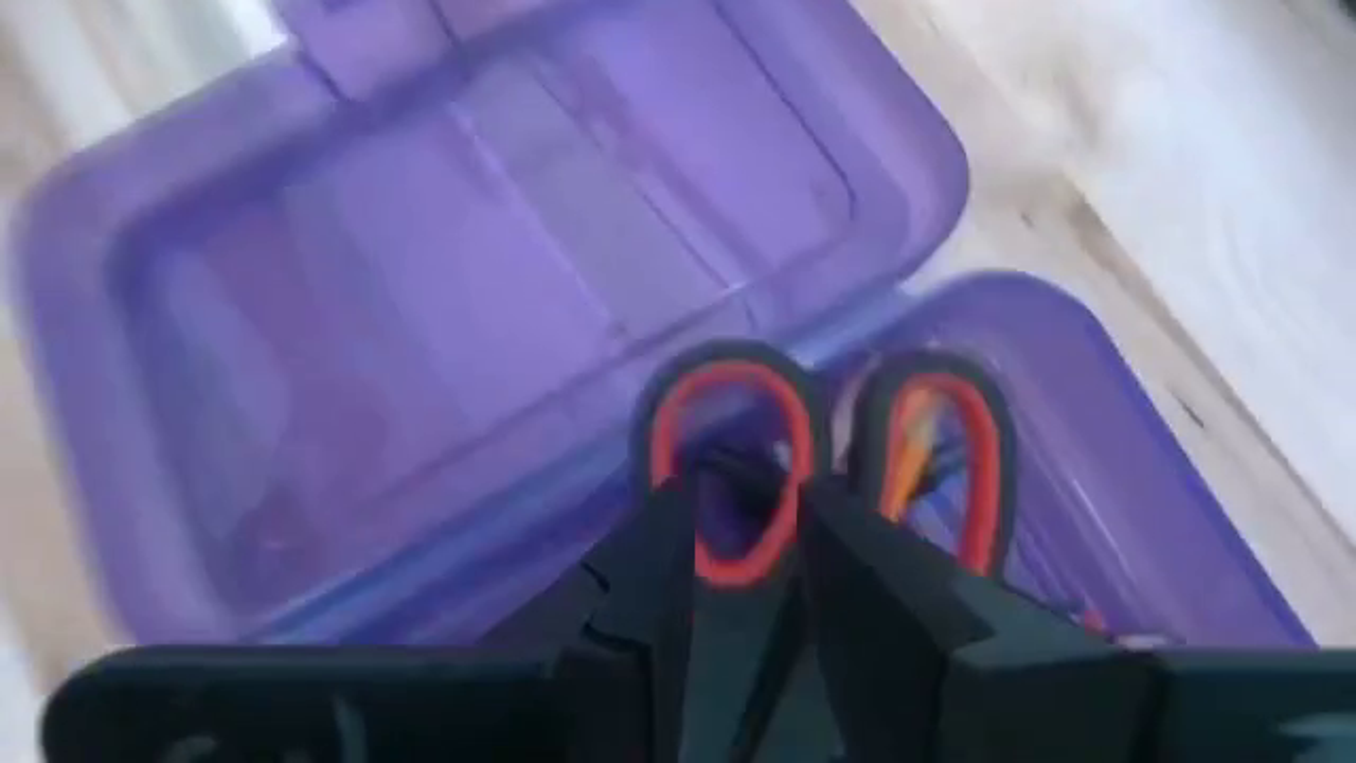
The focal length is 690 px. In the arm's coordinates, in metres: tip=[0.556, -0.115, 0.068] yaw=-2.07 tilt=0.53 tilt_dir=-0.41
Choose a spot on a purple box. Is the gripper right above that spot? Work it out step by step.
Purple box: at (373, 268)
Spot straight below the gripper: (738, 503)
Error right in the picture ≈ -0.103 m
Error up in the picture ≈ 0.066 m
Picture right, in the arm's axes = (cos(yaw), sin(yaw)) = (cos(-2.07), sin(-2.07)) = (-0.479, -0.878)
Picture up, in the arm's axes = (-sin(yaw), cos(yaw)) = (0.878, -0.479)
Move = error right * picture right + error up * picture up = -0.103 * (-0.479, -0.878) + 0.066 * (0.878, -0.479) = (0.107, 0.059) m
Goal = tip + move = (0.556, -0.115) + (0.107, 0.059) = (0.663, -0.056) m
Distance to move = sqrt(0.107^2 + 0.059^2) = 0.122 m
Lined up (within 0.02 m)? 0.122 >= 0.02, so no
